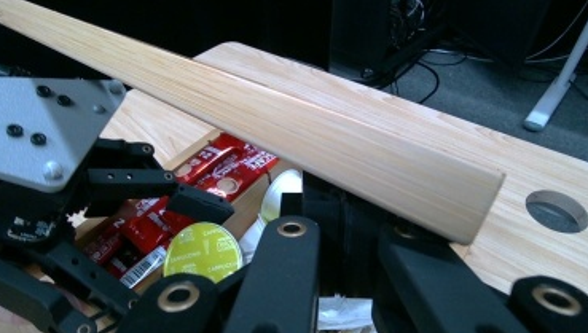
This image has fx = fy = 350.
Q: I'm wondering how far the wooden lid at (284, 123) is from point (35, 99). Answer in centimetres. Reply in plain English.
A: The vector from point (35, 99) to the wooden lid at (284, 123) has a length of 10.8 cm.
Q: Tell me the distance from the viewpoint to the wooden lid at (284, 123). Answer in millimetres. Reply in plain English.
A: The wooden lid at (284, 123) is at a depth of 81 mm.
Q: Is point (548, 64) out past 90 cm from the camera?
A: Yes
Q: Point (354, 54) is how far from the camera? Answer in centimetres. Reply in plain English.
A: The depth of point (354, 54) is 162.2 cm.
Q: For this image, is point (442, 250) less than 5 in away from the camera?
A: Yes
